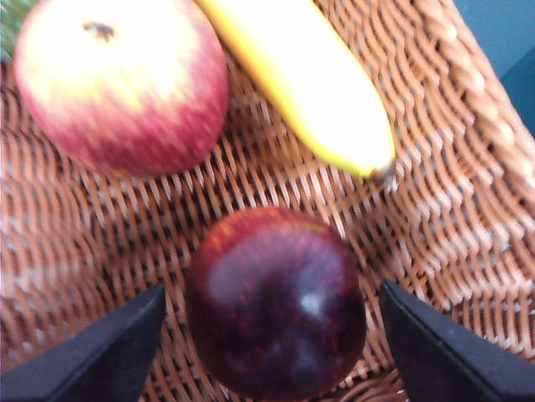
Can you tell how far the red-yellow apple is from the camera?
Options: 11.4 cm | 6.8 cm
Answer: 11.4 cm
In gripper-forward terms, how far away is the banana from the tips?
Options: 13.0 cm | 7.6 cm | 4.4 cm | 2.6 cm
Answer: 4.4 cm
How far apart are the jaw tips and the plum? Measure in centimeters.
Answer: 1.7 cm.
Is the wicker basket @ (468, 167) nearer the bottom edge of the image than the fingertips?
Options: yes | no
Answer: no
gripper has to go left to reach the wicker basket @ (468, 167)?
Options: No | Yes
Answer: No
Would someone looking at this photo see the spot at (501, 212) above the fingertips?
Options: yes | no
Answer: yes
